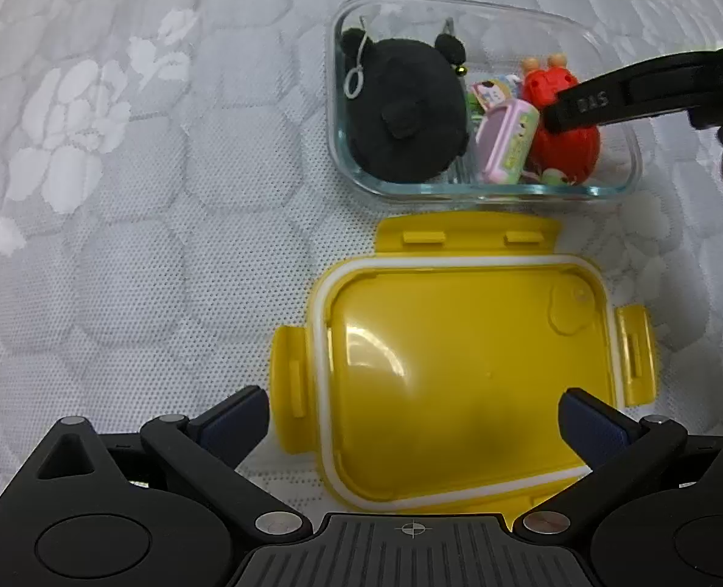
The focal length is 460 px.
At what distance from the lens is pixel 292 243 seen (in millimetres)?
251

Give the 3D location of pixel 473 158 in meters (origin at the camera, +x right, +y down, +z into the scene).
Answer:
(0.060, -0.073, 0.235)

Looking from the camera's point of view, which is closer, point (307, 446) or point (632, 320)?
point (307, 446)

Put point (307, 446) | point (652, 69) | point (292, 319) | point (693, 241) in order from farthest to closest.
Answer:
point (693, 241), point (292, 319), point (307, 446), point (652, 69)

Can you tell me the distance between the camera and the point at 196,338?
0.234 metres

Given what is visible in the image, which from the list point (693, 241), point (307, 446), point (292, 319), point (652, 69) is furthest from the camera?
point (693, 241)

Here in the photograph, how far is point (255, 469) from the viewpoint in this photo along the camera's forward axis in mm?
223

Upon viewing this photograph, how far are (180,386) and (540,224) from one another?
0.726 feet

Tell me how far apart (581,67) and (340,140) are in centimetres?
23.4

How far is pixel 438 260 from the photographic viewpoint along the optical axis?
24.8 centimetres

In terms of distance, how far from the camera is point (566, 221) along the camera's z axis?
273 mm

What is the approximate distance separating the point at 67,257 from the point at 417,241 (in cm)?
20.7

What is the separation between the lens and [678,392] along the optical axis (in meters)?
0.260

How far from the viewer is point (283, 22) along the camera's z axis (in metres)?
0.282

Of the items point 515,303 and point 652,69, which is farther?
point 515,303

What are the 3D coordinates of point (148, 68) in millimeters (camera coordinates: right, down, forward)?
(-150, -151, 261)

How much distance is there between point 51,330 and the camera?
222 mm

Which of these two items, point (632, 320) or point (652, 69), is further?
point (632, 320)

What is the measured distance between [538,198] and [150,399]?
236mm

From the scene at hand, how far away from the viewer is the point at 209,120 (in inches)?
10.21

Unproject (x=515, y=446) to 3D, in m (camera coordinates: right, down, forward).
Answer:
(0.085, 0.086, 0.236)

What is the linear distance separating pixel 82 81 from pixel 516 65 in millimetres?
320

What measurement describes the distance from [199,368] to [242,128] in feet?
0.472
